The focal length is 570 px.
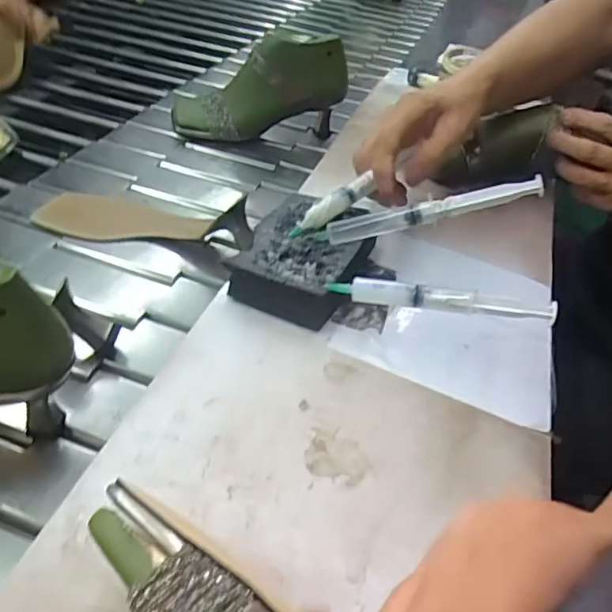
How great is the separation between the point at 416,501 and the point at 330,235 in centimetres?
21.1

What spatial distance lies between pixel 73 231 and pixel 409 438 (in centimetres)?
39.2

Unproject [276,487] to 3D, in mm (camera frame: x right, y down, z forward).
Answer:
(-16, 101, 318)

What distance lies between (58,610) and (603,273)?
2.257ft

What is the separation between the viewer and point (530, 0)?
179.9cm

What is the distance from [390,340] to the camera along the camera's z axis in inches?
16.43

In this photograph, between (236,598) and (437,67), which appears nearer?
(236,598)

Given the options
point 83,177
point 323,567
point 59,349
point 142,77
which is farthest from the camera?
point 142,77

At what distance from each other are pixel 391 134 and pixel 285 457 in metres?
0.281

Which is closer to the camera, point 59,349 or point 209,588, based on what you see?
point 209,588

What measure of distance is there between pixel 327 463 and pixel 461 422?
95 mm

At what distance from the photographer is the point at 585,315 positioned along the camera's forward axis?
740 millimetres

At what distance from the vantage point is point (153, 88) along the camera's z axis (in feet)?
2.880

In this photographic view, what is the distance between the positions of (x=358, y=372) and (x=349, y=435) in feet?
0.178

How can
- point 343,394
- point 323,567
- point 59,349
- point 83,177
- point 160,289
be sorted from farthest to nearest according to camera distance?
point 83,177, point 160,289, point 343,394, point 59,349, point 323,567

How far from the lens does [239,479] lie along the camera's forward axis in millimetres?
319

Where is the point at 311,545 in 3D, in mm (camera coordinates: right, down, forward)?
(3, 122, 294)

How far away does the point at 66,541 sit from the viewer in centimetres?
28.2

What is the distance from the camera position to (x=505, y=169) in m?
0.618

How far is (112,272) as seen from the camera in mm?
530

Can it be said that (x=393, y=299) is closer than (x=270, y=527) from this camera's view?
No

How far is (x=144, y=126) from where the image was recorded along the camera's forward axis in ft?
2.558

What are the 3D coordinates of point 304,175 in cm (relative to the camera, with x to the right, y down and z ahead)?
(-0.2, -15.9, 70.3)
